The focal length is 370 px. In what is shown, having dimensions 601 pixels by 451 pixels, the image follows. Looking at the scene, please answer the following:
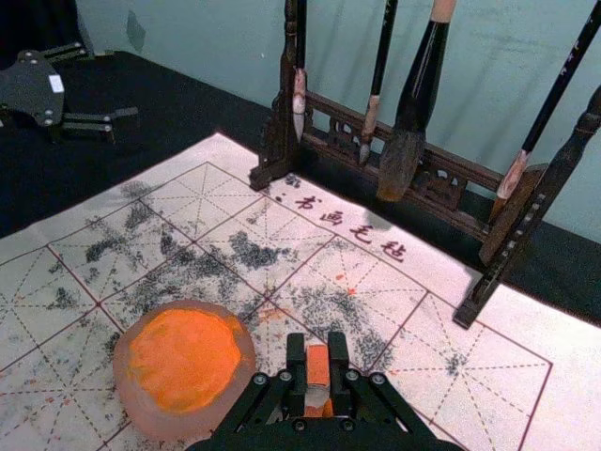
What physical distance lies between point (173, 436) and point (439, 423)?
0.560ft

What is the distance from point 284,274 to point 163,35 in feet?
1.76

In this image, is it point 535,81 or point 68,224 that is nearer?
point 535,81

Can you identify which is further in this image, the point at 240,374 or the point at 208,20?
the point at 208,20

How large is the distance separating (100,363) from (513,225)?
1.045 feet

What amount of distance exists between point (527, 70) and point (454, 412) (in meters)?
0.30

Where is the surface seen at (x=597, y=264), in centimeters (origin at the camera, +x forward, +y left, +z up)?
(34.3, -28.1, -3.6)

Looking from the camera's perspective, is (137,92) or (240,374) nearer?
(240,374)

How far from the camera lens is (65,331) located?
0.29 metres

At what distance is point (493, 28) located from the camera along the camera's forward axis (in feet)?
1.10

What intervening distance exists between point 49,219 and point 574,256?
52.2 centimetres

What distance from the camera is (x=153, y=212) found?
389mm

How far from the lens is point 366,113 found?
1.004ft

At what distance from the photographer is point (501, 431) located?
239 mm

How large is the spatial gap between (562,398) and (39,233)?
46.6 centimetres

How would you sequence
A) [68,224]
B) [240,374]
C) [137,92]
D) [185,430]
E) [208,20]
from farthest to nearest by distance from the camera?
[137,92] → [208,20] → [68,224] → [240,374] → [185,430]

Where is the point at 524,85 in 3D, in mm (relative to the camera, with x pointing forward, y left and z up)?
(342, -211, 131)

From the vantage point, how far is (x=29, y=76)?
0.30 metres

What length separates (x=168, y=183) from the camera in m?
0.43

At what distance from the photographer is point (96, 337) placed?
28.5 centimetres

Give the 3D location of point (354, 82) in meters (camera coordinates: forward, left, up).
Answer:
(0.454, -0.069, 0.177)

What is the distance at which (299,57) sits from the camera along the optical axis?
329 mm

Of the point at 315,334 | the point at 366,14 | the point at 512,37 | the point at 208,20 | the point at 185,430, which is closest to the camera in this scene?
the point at 185,430
